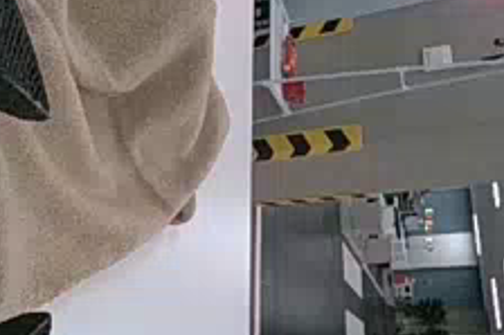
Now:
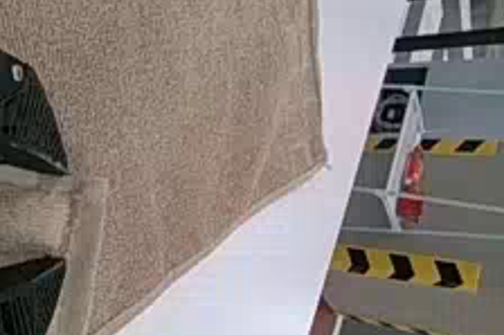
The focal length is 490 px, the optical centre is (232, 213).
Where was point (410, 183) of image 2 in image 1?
[289, 68]
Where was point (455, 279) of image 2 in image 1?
[344, 142]
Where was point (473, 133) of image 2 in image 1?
[331, 14]
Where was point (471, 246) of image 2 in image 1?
[349, 110]
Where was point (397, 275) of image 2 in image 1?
[297, 152]
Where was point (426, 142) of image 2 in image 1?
[294, 31]
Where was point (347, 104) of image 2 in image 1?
out of view
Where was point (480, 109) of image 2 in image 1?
out of view
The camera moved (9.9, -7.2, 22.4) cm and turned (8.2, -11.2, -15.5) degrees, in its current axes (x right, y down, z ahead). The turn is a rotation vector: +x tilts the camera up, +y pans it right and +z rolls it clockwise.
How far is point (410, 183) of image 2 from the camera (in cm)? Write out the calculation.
Match in image 1: (289, 68)
Lens distortion: small
Corrected for the turn = (289, 68) rotated by (-8.2, 11.2, 15.5) degrees = (414, 170)
Disparity in y = 170 - 183 = -13 px
Pixels from centre = 170 - 213 = -43 px
Depth = (focal length * move down - pixels from centre * move ahead) / disparity = (490 * (-7.2) - (-43) * 22.4) / (-13) = (-3528 - (-963.2)) / (-13) = -2564.8 / (-13) = 197.3 cm
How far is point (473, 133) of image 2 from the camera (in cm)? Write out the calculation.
Match in image 1: (331, 14)
Lens distortion: small
Corrected for the turn = (331, 14) rotated by (-8.2, 11.2, 15.5) degrees = (471, 127)
Disparity in y = 127 - 133 = -6 px, too small to triangulate
Depth by eye: about 229.0 cm
